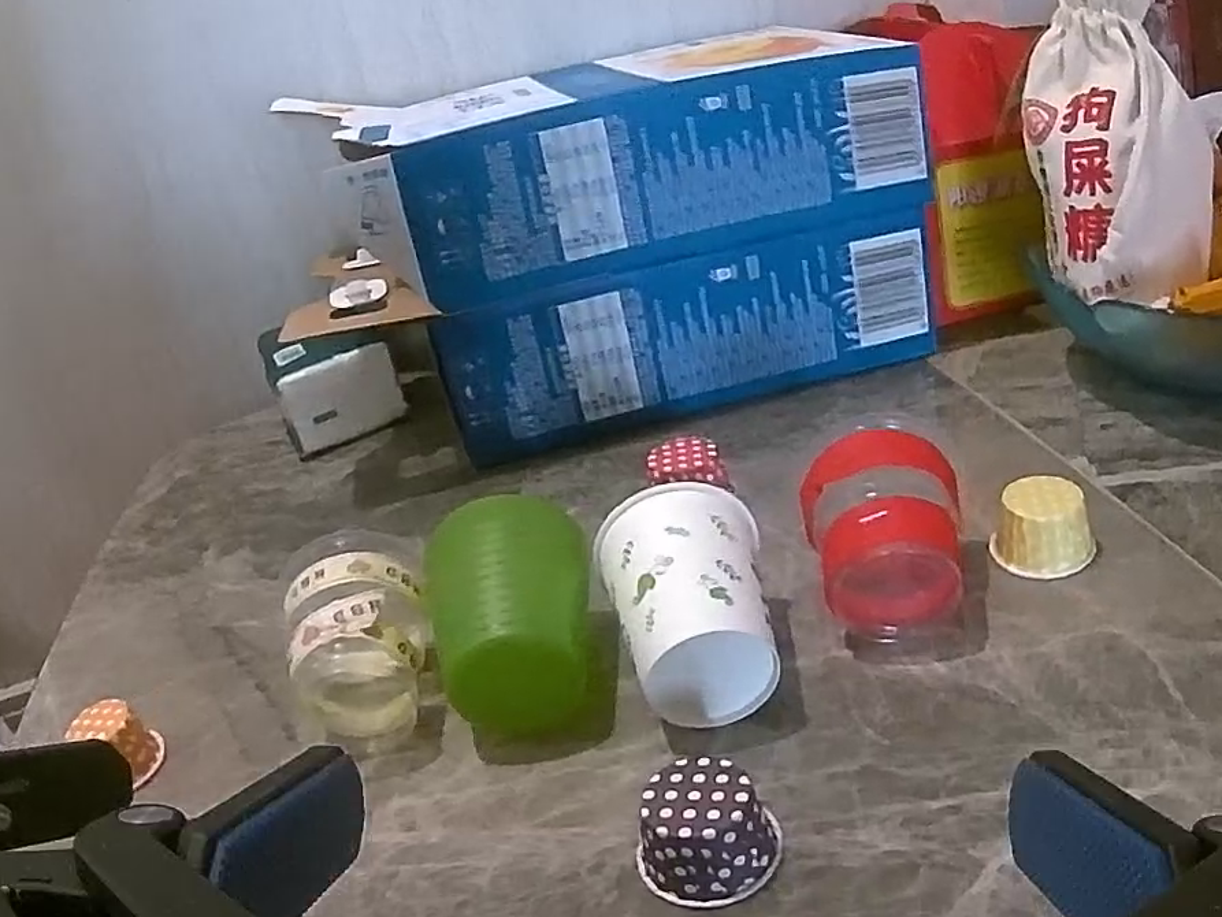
Sanity check: how long is the green cup really?
[1] 9.9 cm
[2] 15.8 cm
Answer: [1]
Between the green cup and the small box near (x=605, y=169), which is further from where the shot was taken?
[1] the green cup
[2] the small box
Answer: [2]
Planning a pinch grasp on the green cup: how wide is it?
[1] 3.0 cm
[2] 6.3 cm
[3] 1.5 cm
[4] 0.7 cm
Answer: [2]
